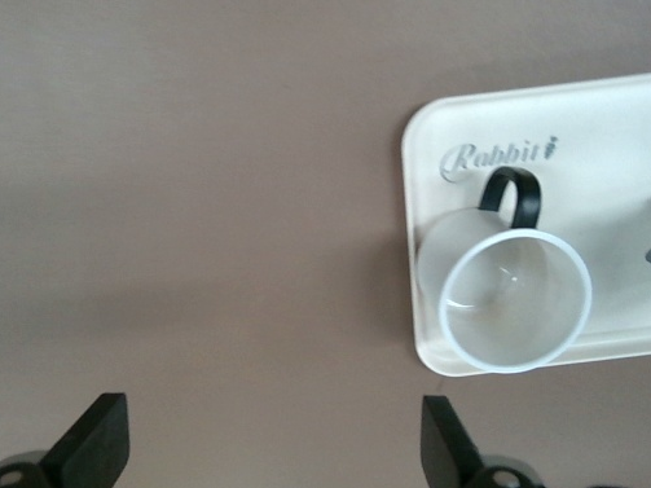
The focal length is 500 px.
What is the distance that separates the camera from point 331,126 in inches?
14.35

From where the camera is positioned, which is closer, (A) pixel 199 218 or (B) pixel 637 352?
(A) pixel 199 218

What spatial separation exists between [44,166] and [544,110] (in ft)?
1.212

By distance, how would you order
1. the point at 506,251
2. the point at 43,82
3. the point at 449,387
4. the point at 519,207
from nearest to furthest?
1. the point at 519,207
2. the point at 43,82
3. the point at 506,251
4. the point at 449,387

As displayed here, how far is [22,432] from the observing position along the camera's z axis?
0.422 metres

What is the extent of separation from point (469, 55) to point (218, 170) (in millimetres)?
199

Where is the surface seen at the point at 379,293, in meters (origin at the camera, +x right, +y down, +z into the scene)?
(0.043, 0.039, 0.403)

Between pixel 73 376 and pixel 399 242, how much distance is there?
0.290 metres

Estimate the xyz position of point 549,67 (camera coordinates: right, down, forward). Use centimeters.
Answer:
(16.0, -12.6, 36.1)

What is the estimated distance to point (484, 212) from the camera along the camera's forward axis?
36.2 cm

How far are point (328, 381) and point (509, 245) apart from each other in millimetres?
183

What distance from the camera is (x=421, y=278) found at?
37.6 cm

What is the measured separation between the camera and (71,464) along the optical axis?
0.115 metres

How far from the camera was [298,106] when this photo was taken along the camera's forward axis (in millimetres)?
359

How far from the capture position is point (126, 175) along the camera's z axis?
36.6cm

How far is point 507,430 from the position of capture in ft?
1.459

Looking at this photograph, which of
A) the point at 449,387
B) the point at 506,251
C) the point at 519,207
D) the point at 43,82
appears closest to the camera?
the point at 519,207

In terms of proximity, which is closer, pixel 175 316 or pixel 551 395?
pixel 175 316

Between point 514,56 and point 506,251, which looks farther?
point 506,251

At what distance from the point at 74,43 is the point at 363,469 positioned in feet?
1.357

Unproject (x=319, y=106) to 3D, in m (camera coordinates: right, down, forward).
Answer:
(-0.005, -0.099, 0.360)

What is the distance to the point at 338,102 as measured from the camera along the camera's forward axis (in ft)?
1.182

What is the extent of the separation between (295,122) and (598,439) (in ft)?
1.248
